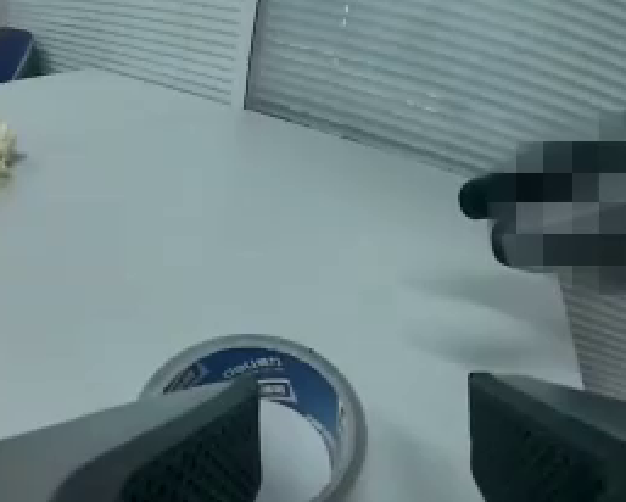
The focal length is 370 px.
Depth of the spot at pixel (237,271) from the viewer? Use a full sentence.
From the lens, the spot at pixel (237,271) is about 28.5 centimetres away.
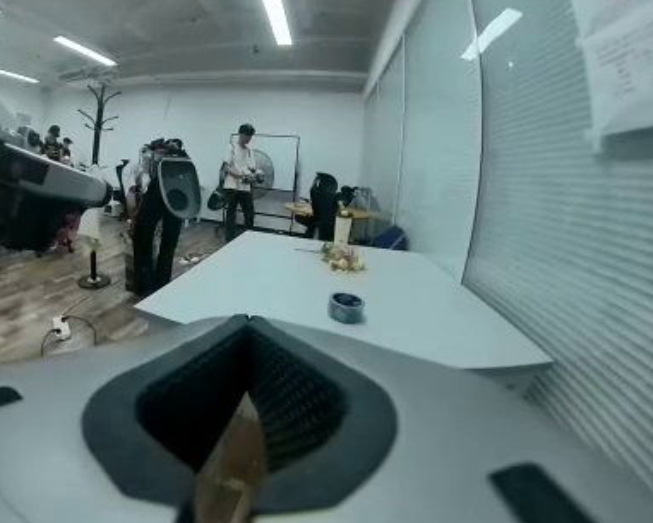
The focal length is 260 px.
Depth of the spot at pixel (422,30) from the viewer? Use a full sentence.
From the lens, the spot at pixel (422,30) is about 132.4 centimetres away.
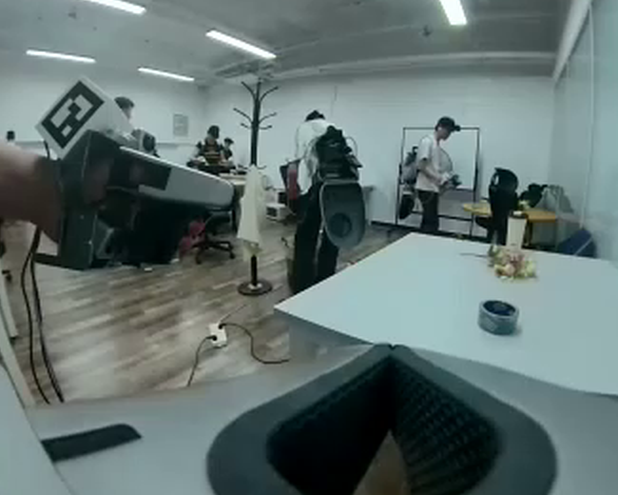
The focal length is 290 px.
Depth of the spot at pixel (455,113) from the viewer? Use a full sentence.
From the lens, the spot at pixel (455,113) is about 358.0 centimetres away.
